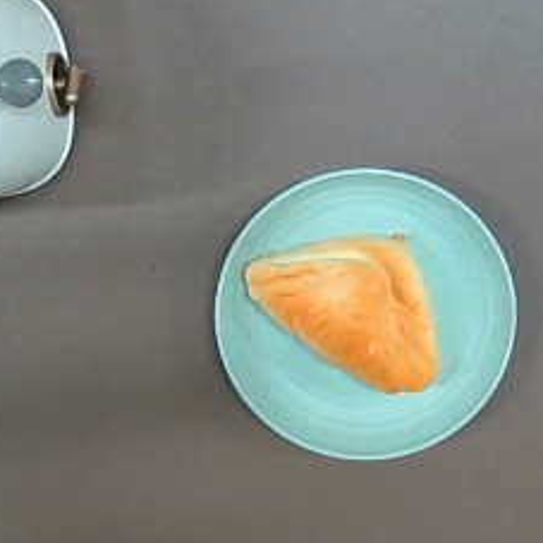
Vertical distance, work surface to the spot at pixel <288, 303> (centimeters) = 4
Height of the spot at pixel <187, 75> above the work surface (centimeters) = 0
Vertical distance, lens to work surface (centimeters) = 62
